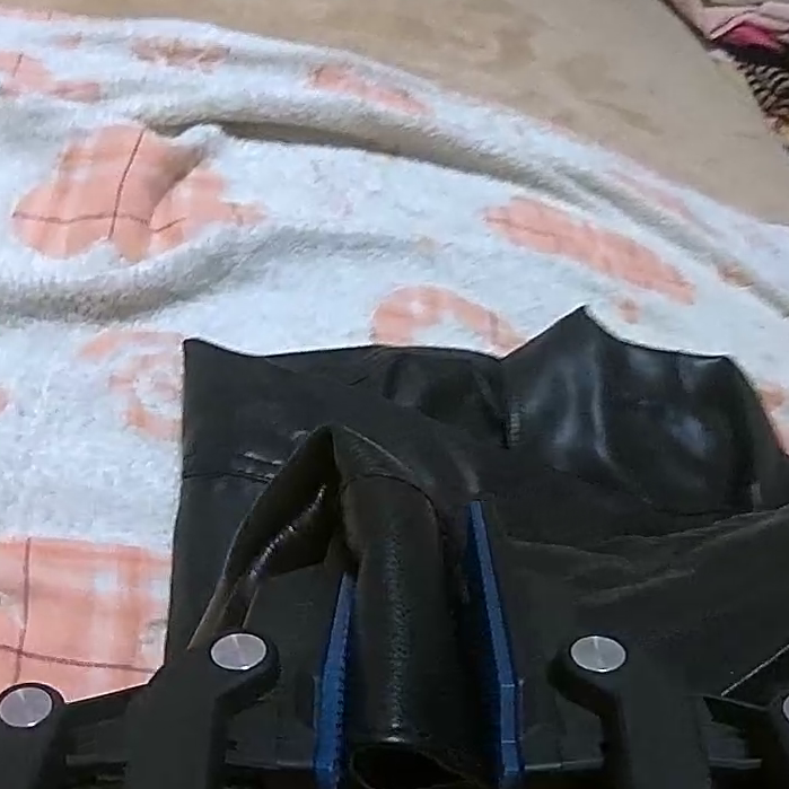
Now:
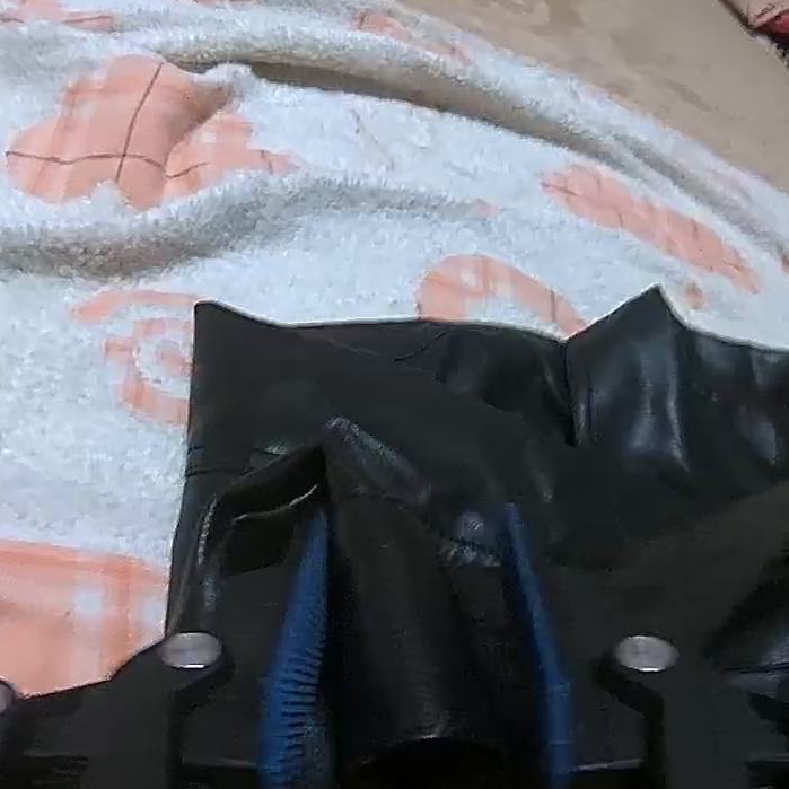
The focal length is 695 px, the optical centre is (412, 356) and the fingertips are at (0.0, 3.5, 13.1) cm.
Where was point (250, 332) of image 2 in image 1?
[228, 362]
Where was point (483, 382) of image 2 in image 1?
[424, 397]
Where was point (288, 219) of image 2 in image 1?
[257, 264]
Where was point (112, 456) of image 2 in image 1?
[120, 467]
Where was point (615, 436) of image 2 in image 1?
[543, 439]
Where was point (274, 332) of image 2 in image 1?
[248, 361]
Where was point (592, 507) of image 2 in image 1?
[534, 506]
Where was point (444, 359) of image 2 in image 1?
[388, 380]
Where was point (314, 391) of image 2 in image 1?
[282, 409]
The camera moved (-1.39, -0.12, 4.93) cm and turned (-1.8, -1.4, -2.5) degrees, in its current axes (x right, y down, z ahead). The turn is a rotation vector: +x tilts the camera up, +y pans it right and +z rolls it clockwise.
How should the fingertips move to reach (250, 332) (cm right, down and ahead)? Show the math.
Same point in image 1: (228, 362)
Lens distortion: small
With the camera's turn undone = (228, 362) rotated by (1.8, 1.4, 2.5) degrees = (246, 333)
Parallax in x = 246 - 250 = -4 px, too small to triangulate
Estimated depth ≈ 21.6 cm
Right of the camera ≈ -5.2 cm
Down from the camera ≈ -0.8 cm
Offset = (right, down, depth) - fingertips = (-5.2, -0.8, 21.6) - (0.0, 3.5, 13.1) = (-5.2, -4.3, 8.5) cm
Between the fingers? no
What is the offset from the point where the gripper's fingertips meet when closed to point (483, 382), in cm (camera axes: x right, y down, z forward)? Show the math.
Same point in image 1: (424, 397)
Lens distortion: small
With the camera's turn undone = (424, 397) rotated by (1.8, 1.4, 2.5) degrees = (440, 376)
Parallax in x = 440 - 483 = -43 px
Pixels from centre = 440 - 412 = 28 px
Depth = (focal length × move right - pixels from centre × move ahead) / parallax = (695 × (-1.39) - 28 × 4.93) / (-43) = (-966.05 - 138.04) / (-43) = -1104.09 / (-43) = 25.7 cm
Right of the camera = (x - centre x) × depth / focal length = (483 - 412) × 25.7 / 695 = 2.6 cm
Down from the camera = (y - centre y) × depth / focal length = (382 - 356) × 25.7 / 695 = 1.0 cm
Offset = (right, down, depth) - fingertips = (2.6, 1.0, 25.7) - (0.0, 3.5, 13.1) = (2.6, -2.5, 12.6) cm
Between the fingers? no
